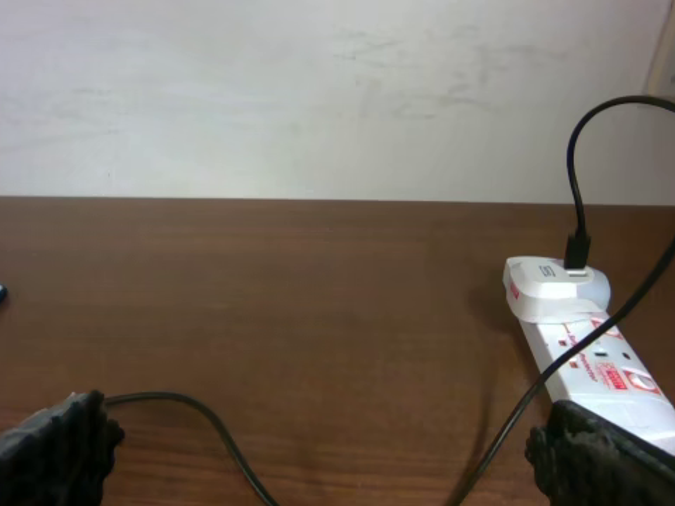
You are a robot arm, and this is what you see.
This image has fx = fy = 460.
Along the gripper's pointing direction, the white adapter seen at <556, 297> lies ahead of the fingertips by 22.1 cm.
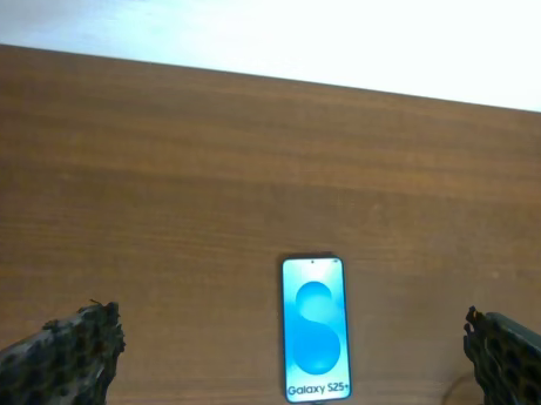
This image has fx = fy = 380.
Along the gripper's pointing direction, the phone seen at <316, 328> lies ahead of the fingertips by 25.7 cm.
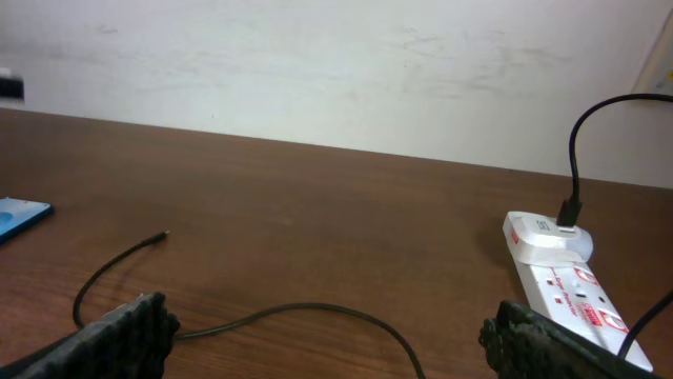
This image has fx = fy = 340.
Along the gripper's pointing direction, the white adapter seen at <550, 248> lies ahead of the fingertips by 20.1 cm.
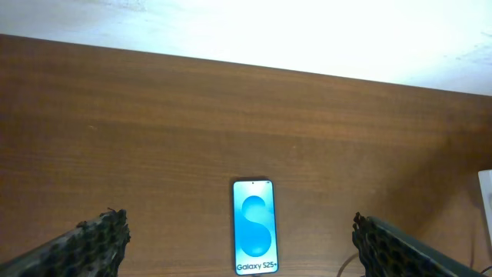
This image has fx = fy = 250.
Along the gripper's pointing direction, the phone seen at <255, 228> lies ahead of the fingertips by 25.5 cm.
